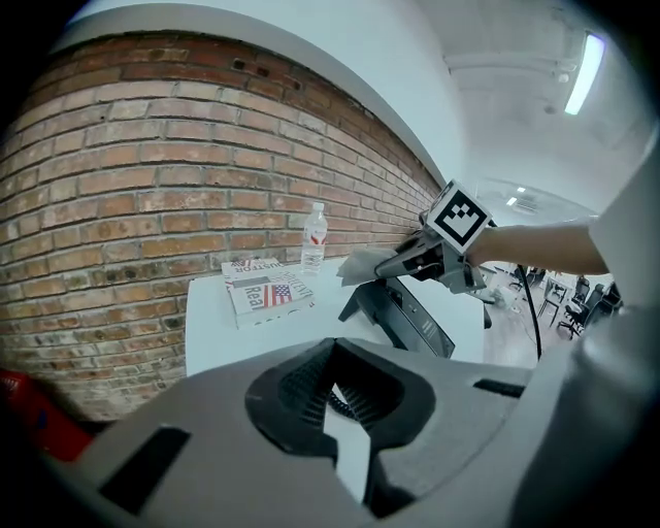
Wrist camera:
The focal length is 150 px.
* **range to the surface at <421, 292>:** 48.8 cm
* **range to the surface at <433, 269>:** 24.0 cm
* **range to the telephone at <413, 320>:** 23.8 cm
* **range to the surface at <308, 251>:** 46.1 cm
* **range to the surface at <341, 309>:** 35.3 cm
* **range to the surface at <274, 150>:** 39.1 cm
